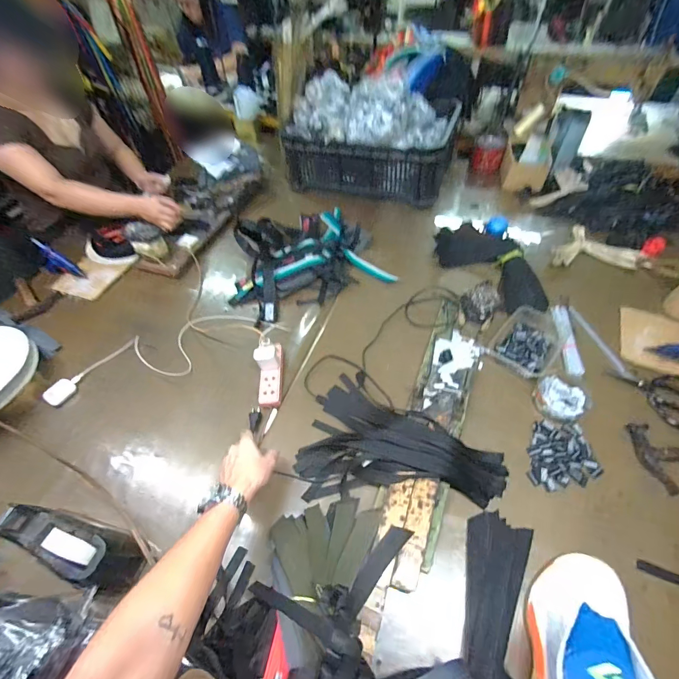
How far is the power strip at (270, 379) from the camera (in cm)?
74.5
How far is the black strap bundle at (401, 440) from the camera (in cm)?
63.3
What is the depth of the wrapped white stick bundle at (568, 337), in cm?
77.3
